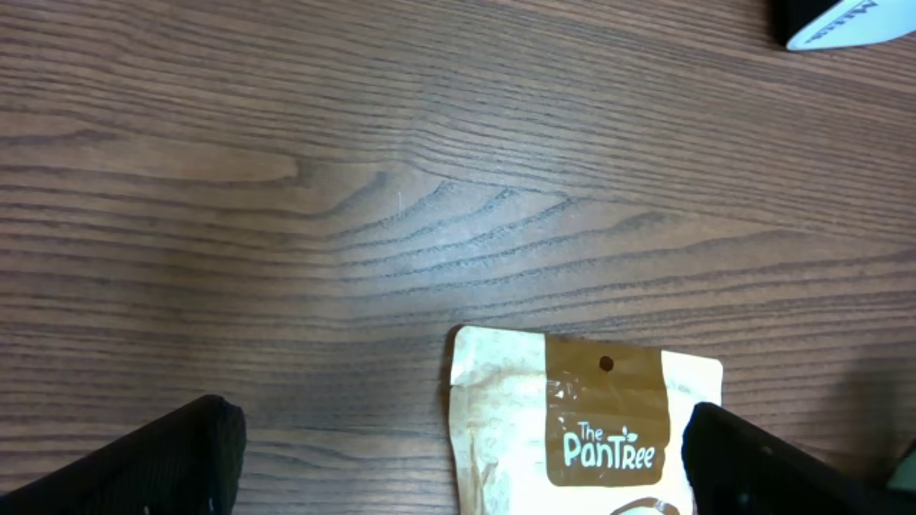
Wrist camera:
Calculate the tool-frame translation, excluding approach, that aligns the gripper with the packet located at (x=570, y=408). Move 5.1 centimetres right and 8.3 centimetres down.
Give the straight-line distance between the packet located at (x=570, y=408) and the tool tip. Close to 13.3 centimetres.
